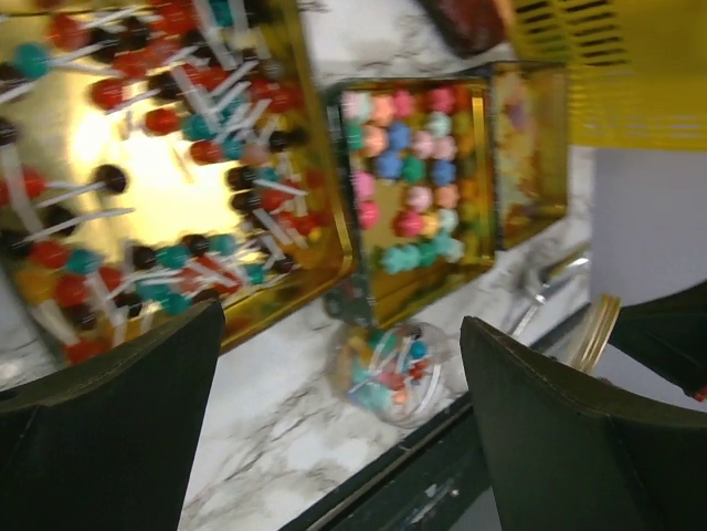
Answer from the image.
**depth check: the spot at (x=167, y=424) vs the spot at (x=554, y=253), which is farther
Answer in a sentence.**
That's the spot at (x=554, y=253).

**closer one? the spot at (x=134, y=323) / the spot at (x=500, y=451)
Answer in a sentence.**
The spot at (x=500, y=451) is nearer.

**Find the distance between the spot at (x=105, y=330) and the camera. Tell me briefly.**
Roughly 0.218 meters from the viewpoint.

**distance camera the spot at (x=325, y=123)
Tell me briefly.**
0.255 meters or so.

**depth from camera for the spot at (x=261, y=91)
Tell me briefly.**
0.254 meters, roughly.

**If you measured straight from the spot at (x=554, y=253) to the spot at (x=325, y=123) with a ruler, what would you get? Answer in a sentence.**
It's about 0.492 meters.

